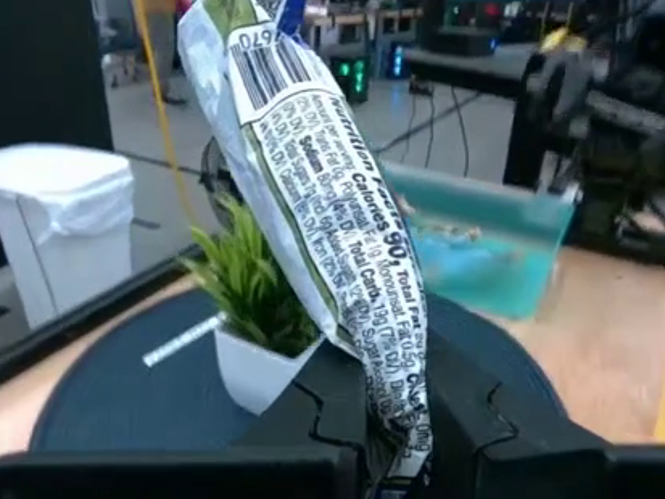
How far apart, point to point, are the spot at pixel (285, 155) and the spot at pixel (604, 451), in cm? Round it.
Just about 8 centimetres.

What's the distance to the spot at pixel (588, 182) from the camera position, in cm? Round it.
Roughly 63 centimetres.

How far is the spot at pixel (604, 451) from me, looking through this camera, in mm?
The depth is 37 millimetres.

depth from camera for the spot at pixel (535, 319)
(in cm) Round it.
About 51 centimetres.

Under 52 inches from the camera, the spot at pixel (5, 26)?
no

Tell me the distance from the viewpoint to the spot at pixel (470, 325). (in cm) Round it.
Maybe 49 centimetres.

